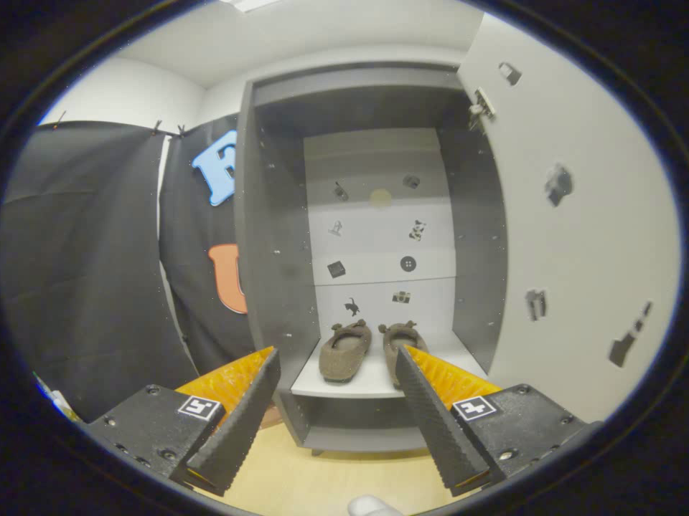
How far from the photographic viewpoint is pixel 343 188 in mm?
552

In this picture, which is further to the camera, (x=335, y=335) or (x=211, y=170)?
(x=211, y=170)

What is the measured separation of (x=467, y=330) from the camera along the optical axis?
43.1 cm

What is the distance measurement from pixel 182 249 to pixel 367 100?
888mm

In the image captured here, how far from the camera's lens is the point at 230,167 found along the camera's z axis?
30.70 inches

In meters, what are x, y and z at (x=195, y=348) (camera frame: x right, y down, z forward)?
(-0.660, 0.458, 0.819)

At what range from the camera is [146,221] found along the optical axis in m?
0.719

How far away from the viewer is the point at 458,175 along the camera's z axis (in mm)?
426

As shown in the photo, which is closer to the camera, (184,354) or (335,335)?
(335,335)

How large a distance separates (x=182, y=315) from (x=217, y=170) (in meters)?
0.716

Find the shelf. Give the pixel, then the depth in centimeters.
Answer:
[364, 384], 36.2 centimeters

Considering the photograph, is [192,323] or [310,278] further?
[192,323]

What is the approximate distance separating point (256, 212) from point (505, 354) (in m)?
0.436

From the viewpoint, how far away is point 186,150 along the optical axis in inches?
31.34

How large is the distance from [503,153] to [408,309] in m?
0.445

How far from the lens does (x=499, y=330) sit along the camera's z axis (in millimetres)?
292

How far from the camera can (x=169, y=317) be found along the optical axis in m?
0.774

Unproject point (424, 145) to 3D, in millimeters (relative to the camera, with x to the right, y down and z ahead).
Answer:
(205, -328, 511)
